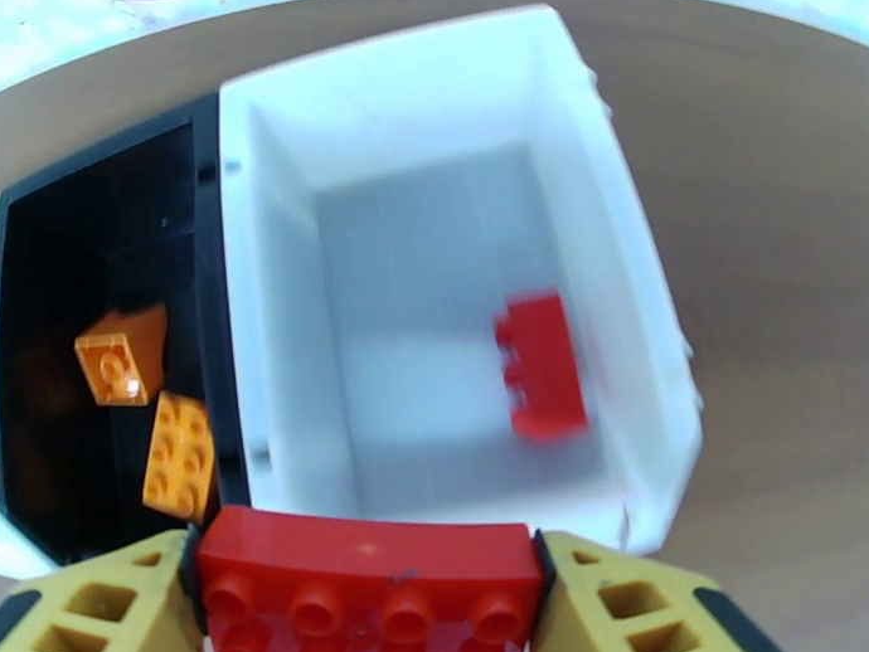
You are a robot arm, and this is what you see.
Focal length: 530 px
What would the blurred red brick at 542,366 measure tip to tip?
Roughly 4.9 centimeters.
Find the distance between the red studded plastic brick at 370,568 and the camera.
Maybe 7.7 centimeters.
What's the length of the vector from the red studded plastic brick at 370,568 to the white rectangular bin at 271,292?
Estimated: 9.4 centimeters.
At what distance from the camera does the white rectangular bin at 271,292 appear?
15.3 centimeters or so.
